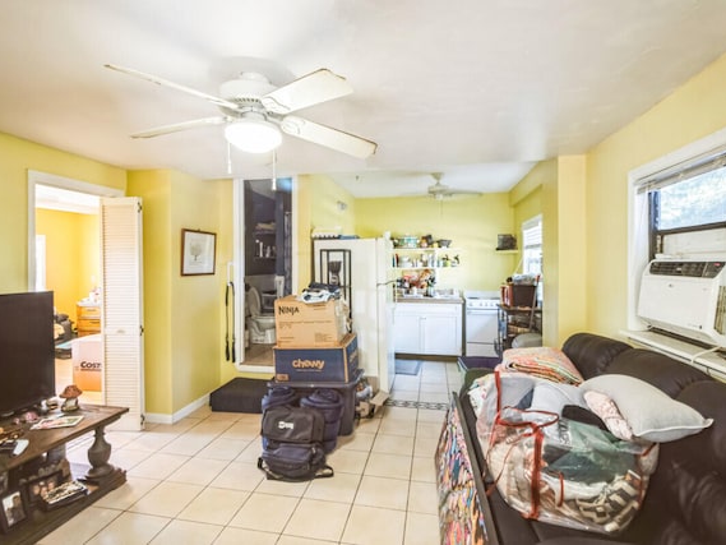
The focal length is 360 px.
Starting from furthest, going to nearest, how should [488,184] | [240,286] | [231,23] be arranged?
[488,184], [240,286], [231,23]

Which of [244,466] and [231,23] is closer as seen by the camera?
[231,23]

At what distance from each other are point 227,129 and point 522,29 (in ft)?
4.14

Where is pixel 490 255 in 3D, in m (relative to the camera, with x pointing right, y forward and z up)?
(2.05, 5.80, 0.27)

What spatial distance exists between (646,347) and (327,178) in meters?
3.56

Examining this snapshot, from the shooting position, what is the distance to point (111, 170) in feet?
10.5

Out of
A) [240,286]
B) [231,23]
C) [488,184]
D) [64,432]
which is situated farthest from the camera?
[488,184]

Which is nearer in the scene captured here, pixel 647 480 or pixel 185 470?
pixel 647 480

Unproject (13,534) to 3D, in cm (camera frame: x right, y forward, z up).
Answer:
(-186, 184, -139)

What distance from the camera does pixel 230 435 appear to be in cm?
310

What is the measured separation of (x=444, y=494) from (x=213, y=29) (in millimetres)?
2500

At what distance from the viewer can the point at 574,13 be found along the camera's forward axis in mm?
1275

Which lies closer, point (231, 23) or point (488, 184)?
point (231, 23)

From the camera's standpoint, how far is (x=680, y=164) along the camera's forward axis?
181cm

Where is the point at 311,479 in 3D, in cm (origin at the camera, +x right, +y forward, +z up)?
(-36, 247, -144)

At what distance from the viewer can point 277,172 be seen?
11.9ft

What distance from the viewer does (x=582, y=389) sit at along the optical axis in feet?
5.46

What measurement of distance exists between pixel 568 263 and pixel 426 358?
2.99m

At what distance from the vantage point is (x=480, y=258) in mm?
5819

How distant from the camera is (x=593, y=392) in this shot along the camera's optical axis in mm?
1581

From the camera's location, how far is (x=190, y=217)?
3551 millimetres

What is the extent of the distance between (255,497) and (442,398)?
2.32 metres

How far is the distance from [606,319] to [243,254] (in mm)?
3453
